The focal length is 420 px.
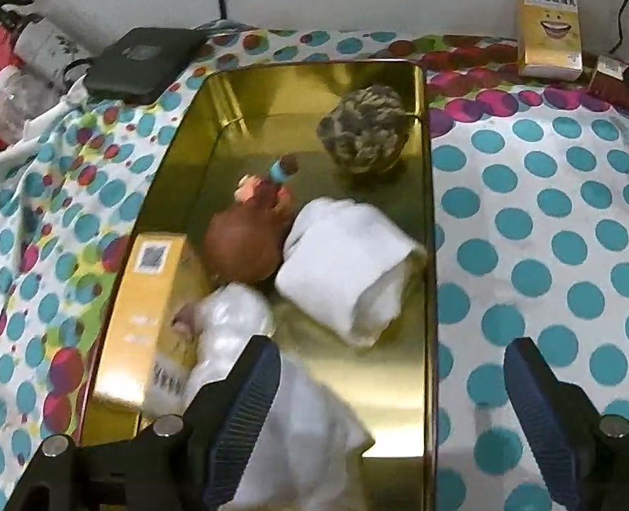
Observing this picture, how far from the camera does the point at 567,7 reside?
0.253 m

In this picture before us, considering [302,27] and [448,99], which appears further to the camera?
[302,27]

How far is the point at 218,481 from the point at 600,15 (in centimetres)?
43.3

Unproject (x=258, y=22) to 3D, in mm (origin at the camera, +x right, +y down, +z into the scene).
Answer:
(-67, -237, 382)

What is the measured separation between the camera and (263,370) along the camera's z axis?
10.7cm

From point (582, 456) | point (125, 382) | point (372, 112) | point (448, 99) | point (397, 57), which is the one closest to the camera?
point (582, 456)

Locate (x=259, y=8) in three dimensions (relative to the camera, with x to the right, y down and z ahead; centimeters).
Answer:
(-6.5, -24.5, 36.6)

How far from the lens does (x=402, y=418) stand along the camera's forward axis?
0.614 ft

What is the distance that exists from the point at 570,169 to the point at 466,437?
0.627 feet

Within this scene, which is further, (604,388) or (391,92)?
(391,92)

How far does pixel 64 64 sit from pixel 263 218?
1.224 ft

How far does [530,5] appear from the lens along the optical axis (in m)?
0.262

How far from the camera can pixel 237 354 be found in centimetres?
18.0

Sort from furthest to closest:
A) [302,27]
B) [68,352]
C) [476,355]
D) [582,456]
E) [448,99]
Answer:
[302,27]
[448,99]
[68,352]
[476,355]
[582,456]

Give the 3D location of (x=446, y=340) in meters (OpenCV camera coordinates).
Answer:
(0.067, 0.045, 0.205)

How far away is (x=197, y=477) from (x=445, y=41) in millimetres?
382

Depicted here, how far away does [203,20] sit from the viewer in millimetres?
389

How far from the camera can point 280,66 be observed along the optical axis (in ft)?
0.859

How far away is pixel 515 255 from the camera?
0.724 ft

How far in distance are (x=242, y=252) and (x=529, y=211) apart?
0.565 feet

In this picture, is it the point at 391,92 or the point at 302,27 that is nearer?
the point at 391,92

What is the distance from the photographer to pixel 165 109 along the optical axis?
34.2cm

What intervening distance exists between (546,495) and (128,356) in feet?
0.670
